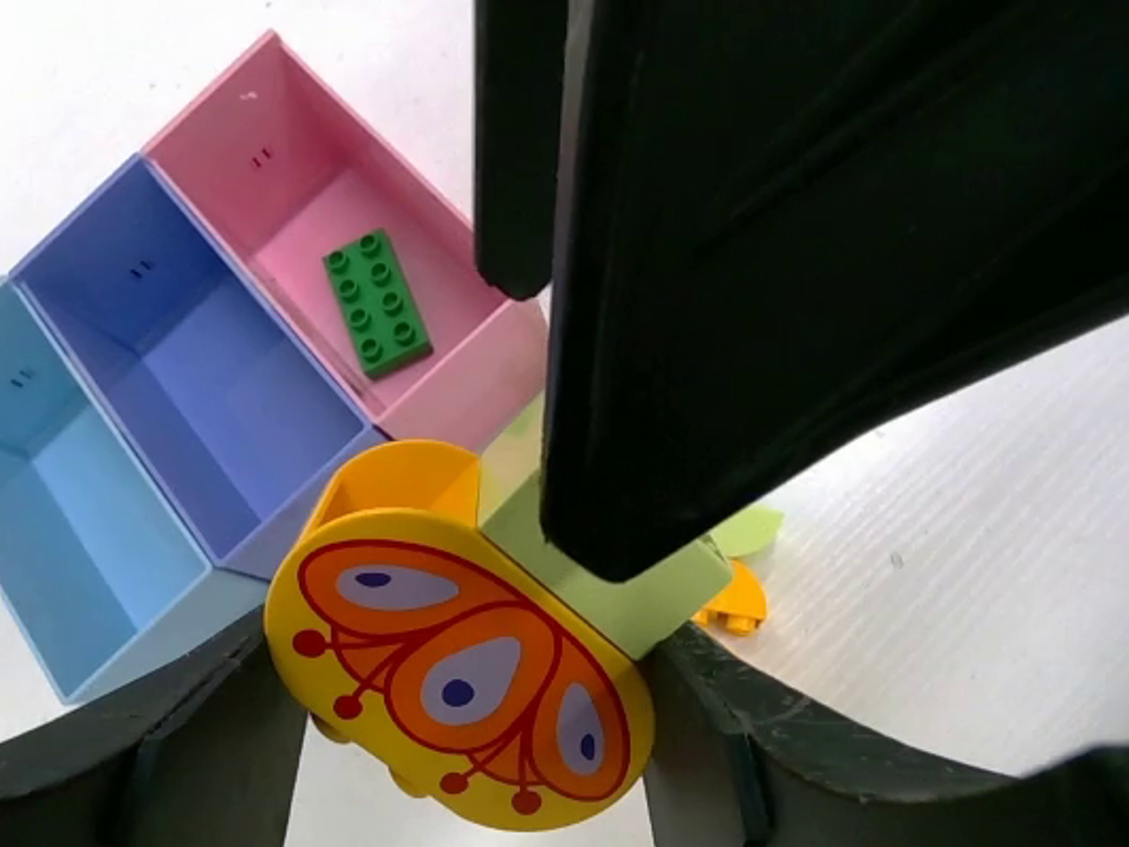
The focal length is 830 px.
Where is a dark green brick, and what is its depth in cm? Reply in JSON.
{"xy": [389, 334], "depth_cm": 36.1}
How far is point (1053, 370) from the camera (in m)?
0.307
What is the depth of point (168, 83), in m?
0.442
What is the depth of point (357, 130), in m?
0.333
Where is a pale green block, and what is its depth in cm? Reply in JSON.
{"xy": [644, 610], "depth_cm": 11.6}
